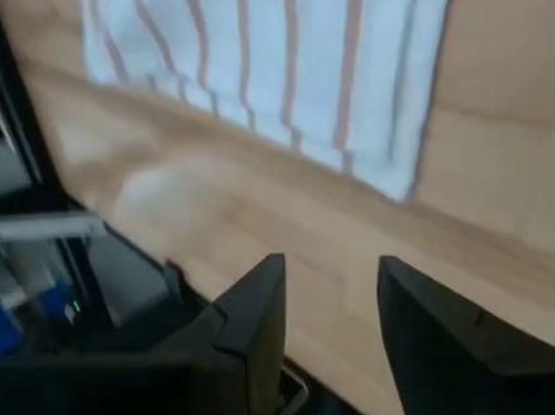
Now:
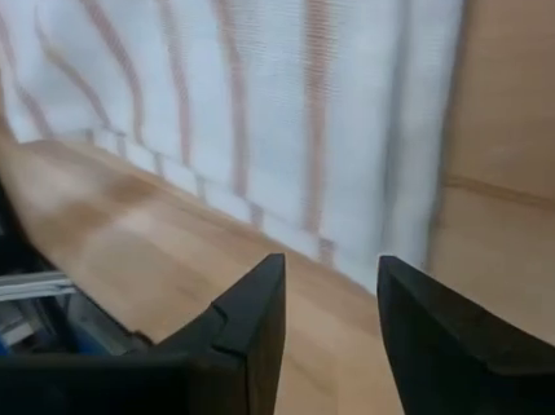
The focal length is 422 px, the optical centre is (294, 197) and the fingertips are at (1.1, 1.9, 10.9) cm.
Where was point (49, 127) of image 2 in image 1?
[126, 71]
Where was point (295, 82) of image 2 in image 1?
[336, 34]
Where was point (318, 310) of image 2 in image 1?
[334, 212]
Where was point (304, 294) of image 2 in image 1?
[326, 200]
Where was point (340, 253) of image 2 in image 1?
[358, 162]
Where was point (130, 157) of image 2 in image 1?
[188, 97]
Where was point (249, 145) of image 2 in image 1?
[295, 83]
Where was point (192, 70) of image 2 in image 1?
[255, 25]
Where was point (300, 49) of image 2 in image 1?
[343, 9]
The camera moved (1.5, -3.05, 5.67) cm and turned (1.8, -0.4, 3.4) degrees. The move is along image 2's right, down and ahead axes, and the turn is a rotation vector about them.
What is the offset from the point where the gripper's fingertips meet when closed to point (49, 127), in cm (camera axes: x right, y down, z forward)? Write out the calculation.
In image 1: (126, 71)
Lens distortion: small
Corrected for the turn = (126, 71) rotated by (-1.8, 0.4, -3.4) degrees = (124, 96)
Parallax in x = 124 - 49 = 75 px
Pixels from centre = 124 - 294 = -170 px
Depth = (focal length · move right - pixels from centre · move ahead) / parallax = (422 · 1.5 - (-170) · 5.67) / 75 = (633 - (-963.9)) / 75 = 1596.9 / 75 = 21.3 cm
Right of the camera = (x - centre x) · depth / focal length = (49 - 294) · 21.3 / 422 = -12.4 cm
Down from the camera = (y - centre y) · depth / focal length = (127 - 197) · 21.3 / 422 = -3.5 cm
Offset = (right, down, depth) - fingertips = (-12.4, -3.5, 21.3) - (1.1, 1.9, 10.9) = (-13.5, -5.4, 10.4) cm
Between the fingers? no
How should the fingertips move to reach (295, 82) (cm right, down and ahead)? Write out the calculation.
In image 1: (336, 34)
Lens distortion: small
Corrected for the turn = (336, 34) rotated by (-1.8, 0.4, -3.4) degrees = (329, 47)
Parallax in y = 47 - 82 = -35 px
Pixels from centre = 47 - 197 = -150 px
Depth = (focal length · move down - pixels from centre · move ahead) / parallax = (422 · (-3.05) - (-150) · 5.67) / (-35) = (-1287.1 - (-850.5)) / (-35) = -436.6 / (-35) = 12.5 cm
Right of the camera = (x - centre x) · depth / focal length = (295 - 294) · 12.5 / 422 = 0.0 cm
Down from the camera = (y - centre y) · depth / focal length = (82 - 197) · 12.5 / 422 = -3.4 cm
Offset = (right, down, depth) - fingertips = (0.0, -3.4, 12.5) - (1.1, 1.9, 10.9) = (-1.1, -5.3, 1.6) cm
Between the fingers? no
